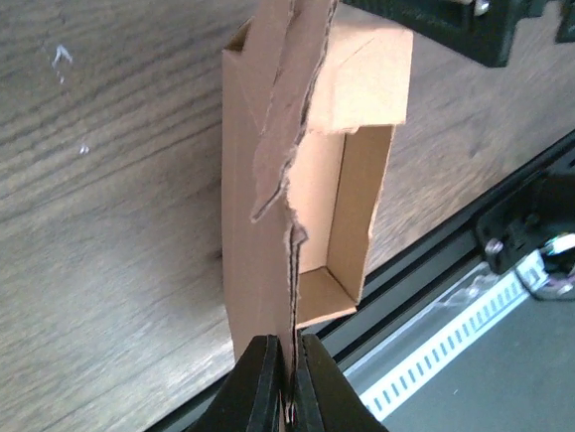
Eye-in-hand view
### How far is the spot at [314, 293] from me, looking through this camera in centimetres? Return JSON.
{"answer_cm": 28.6}

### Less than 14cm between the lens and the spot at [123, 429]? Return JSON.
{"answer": false}

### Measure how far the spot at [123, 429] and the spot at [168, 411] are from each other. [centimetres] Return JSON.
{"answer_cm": 3.3}

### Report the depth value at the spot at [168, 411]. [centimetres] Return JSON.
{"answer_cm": 29.8}

